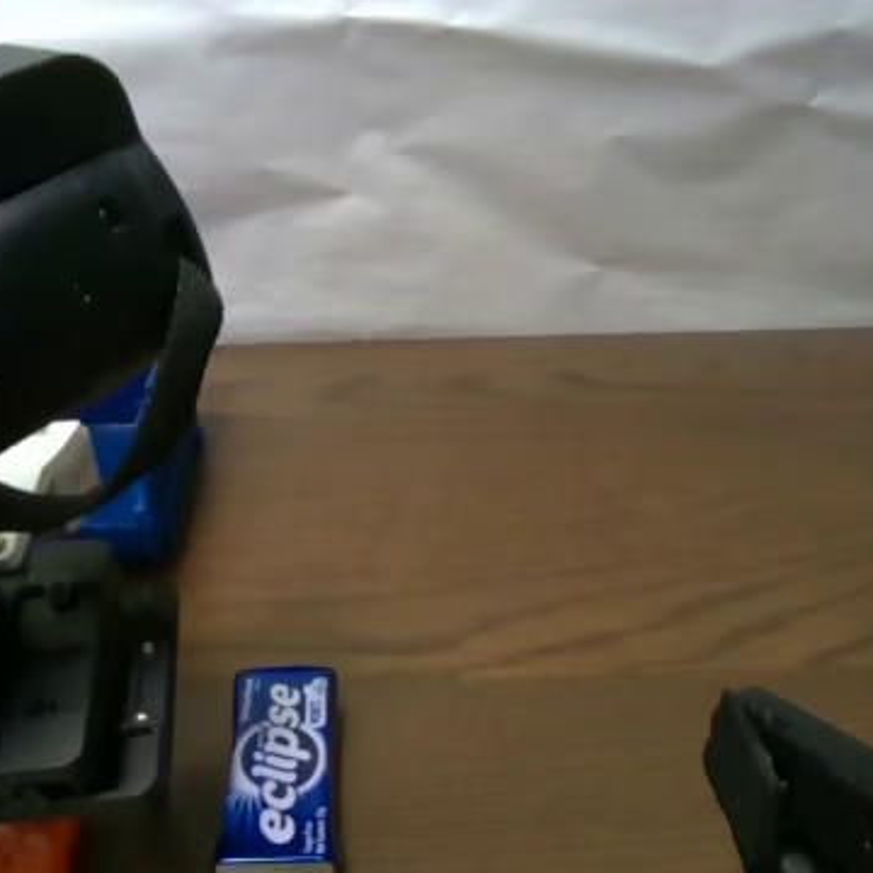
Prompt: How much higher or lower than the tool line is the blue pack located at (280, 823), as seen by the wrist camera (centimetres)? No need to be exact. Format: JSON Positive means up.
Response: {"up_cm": -14}

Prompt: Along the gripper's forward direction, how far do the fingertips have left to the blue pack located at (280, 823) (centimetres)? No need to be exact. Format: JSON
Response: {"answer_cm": 9}

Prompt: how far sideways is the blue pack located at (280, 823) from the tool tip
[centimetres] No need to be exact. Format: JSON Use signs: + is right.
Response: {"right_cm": -2}

